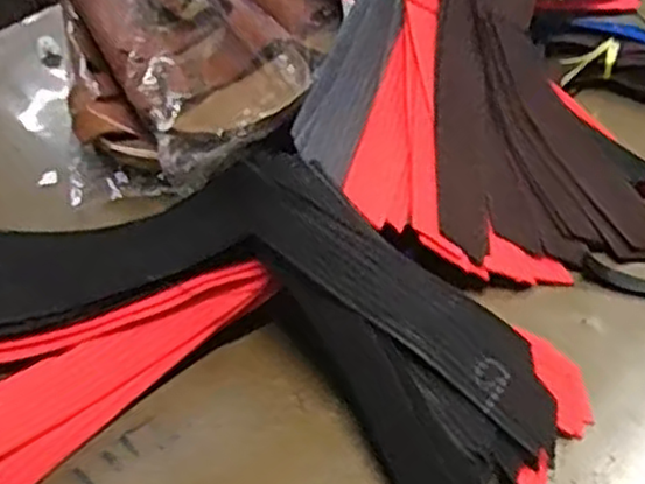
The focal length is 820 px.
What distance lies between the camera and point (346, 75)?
56.0 cm

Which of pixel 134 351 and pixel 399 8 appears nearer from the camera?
pixel 134 351

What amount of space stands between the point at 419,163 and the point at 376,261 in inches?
3.97

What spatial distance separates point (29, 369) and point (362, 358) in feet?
0.61

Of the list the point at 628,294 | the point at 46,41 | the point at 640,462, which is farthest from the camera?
the point at 46,41

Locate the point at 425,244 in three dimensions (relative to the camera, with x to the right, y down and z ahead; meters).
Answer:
(0.065, 0.003, 0.512)

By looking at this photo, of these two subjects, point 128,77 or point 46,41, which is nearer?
point 128,77

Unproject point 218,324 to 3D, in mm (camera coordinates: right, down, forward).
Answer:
(-61, 50, 491)

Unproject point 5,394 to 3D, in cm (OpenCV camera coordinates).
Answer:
(-17.5, 8.6, 46.2)

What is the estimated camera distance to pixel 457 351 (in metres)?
0.43

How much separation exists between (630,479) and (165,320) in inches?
11.07

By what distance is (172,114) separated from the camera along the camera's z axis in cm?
59.1

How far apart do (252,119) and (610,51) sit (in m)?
0.29

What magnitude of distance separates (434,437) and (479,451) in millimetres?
26

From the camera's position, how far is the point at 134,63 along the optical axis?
60.9 cm

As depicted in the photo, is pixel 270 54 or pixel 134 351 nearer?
pixel 134 351

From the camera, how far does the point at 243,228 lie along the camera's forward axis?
47.6 centimetres

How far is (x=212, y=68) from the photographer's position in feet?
1.97

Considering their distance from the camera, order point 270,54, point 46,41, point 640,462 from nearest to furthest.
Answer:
point 640,462 < point 270,54 < point 46,41

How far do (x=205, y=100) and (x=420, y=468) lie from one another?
0.31m

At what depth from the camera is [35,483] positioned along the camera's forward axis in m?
0.45

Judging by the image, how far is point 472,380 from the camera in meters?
0.42

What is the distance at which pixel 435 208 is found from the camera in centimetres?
52.2
